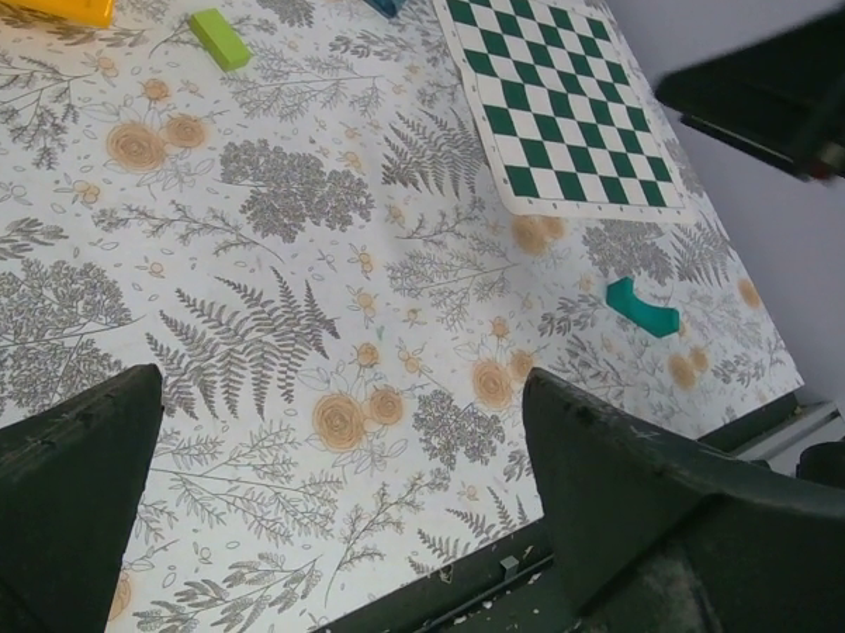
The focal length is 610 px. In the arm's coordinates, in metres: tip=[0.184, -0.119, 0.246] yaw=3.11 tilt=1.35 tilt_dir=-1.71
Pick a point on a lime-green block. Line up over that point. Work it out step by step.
Lime-green block: at (213, 28)
Spot straight below the gripper: (147, 498)
Error right in the picture: about -0.004 m
Error up in the picture: about 0.359 m
Picture right, in the arm's axes = (cos(yaw), sin(yaw)) = (cos(3.11), sin(3.11)) = (-1.000, 0.032)
Picture up, in the arm's axes = (-sin(yaw), cos(yaw)) = (-0.032, -1.000)
Move = error right * picture right + error up * picture up = -0.004 * (-1.000, 0.032) + 0.359 * (-0.032, -1.000) = (-0.007, -0.359) m
New position = tip + move = (0.184, -0.119) + (-0.007, -0.359) = (0.177, -0.478) m
Distance to move = sqrt((-0.007)^2 + (-0.359)^2) = 0.359 m
Lined up already (within 0.02 m)? 0.359 >= 0.02, so no
